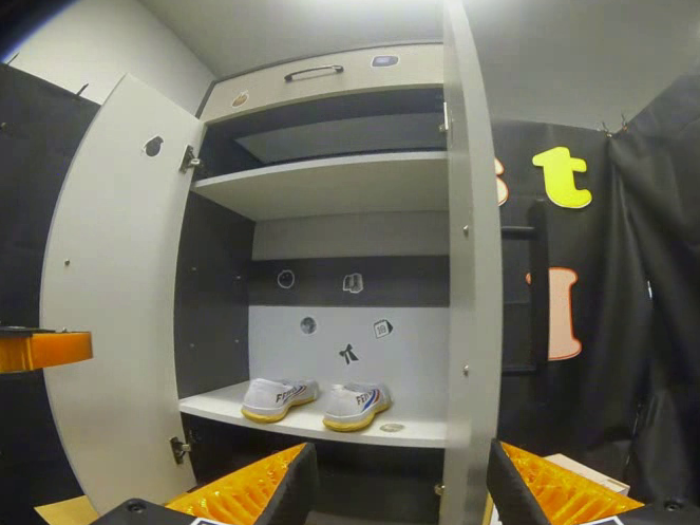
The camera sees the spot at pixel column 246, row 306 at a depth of 79.6cm.
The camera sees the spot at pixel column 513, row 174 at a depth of 100.7cm.
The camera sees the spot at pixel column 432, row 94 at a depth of 52.6cm.
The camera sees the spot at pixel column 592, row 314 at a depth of 83.9cm.
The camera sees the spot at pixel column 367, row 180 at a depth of 59.1cm.
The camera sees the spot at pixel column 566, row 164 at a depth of 97.8cm.
